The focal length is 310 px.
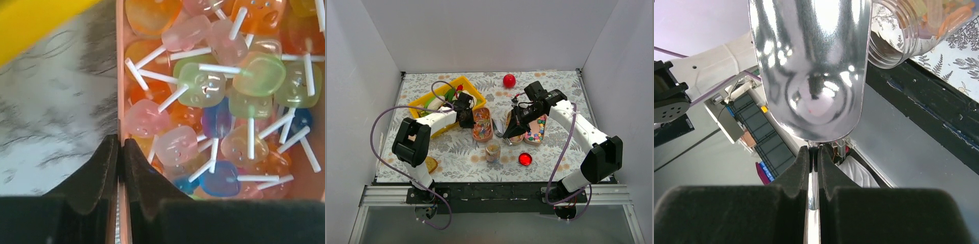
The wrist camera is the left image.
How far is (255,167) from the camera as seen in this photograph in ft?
0.575

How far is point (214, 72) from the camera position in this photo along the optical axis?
0.486ft

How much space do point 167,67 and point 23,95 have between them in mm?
72

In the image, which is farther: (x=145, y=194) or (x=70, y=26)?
(x=70, y=26)

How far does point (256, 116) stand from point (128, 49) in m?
0.072

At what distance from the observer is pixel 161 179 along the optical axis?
0.305 feet

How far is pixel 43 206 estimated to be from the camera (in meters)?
0.036

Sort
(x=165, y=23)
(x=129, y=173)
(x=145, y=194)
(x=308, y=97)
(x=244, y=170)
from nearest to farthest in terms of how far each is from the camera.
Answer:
1. (x=145, y=194)
2. (x=129, y=173)
3. (x=165, y=23)
4. (x=308, y=97)
5. (x=244, y=170)

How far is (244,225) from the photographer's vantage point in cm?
3.4

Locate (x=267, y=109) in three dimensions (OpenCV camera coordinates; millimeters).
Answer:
(51, -6, 158)

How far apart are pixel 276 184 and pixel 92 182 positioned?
0.413ft

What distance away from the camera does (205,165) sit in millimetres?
173

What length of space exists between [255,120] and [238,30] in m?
0.048

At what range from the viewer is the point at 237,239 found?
3.3cm

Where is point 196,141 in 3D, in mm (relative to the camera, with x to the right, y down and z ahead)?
(17, 10, 168)

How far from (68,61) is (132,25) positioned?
37 millimetres

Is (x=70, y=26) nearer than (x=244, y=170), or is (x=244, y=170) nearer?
(x=70, y=26)

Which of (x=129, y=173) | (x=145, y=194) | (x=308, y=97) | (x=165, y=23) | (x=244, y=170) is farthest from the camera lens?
(x=244, y=170)

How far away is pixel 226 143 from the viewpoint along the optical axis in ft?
0.551

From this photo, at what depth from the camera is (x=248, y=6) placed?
0.442 ft

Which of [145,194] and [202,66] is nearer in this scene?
[145,194]

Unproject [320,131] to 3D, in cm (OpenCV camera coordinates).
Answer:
(7.6, 0.4, 15.9)

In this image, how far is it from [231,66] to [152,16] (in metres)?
0.044
